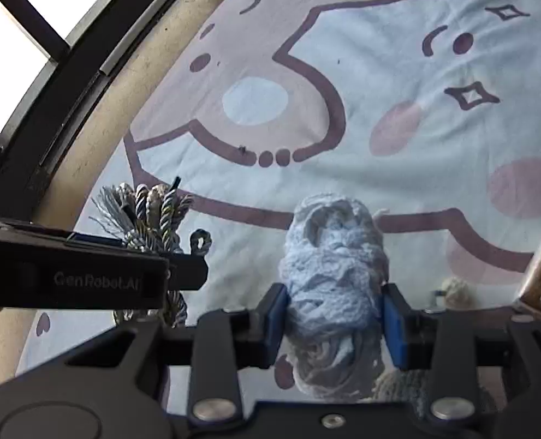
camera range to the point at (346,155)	25.9 centimetres
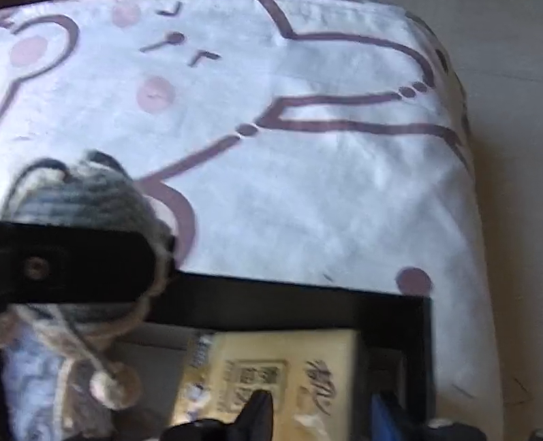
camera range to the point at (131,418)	21.1 centimetres
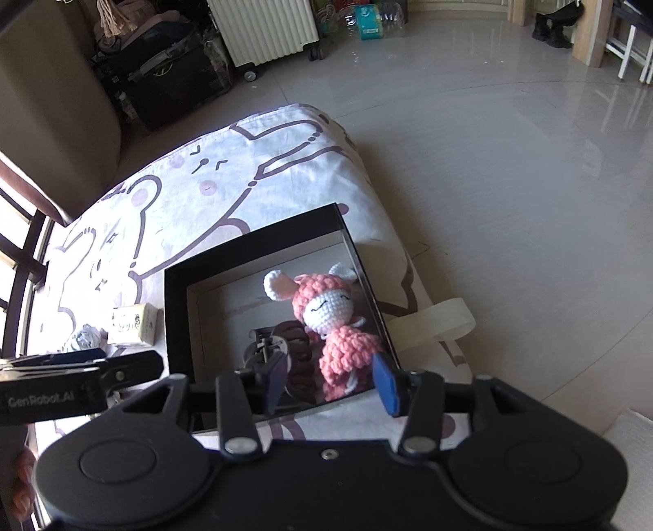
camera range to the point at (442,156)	62.0 centimetres
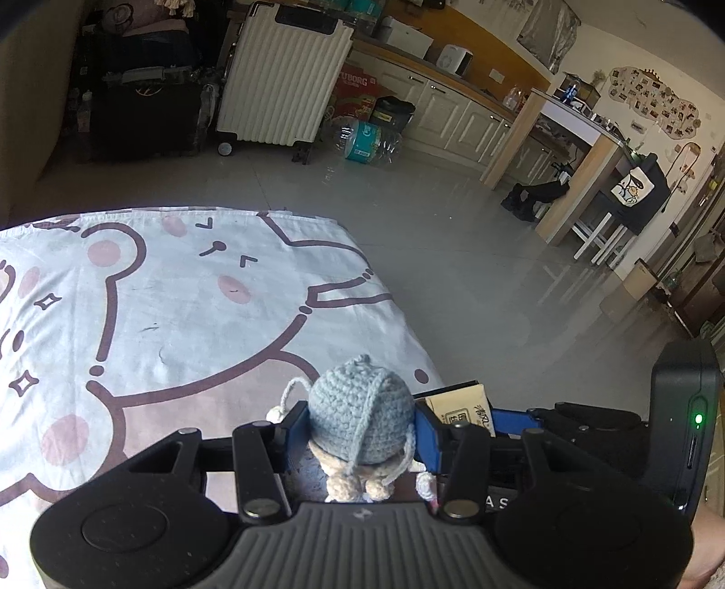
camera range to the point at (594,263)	190.0 centimetres
